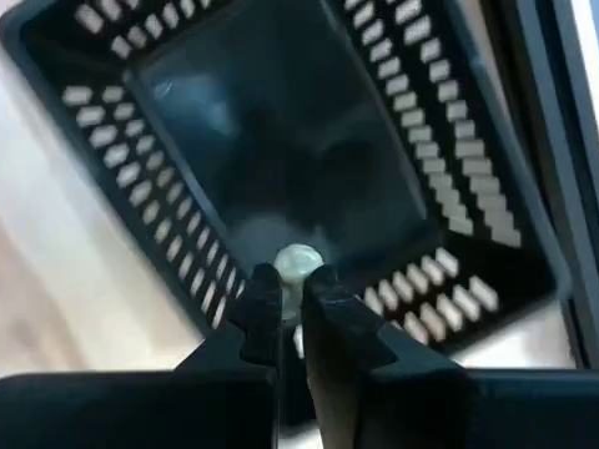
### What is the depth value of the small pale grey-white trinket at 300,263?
10.8 centimetres

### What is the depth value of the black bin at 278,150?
16.7 centimetres

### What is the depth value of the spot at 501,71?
16.9 centimetres

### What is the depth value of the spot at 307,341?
9.3 centimetres

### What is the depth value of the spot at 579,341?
20.6 centimetres

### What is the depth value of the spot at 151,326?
17.9 centimetres

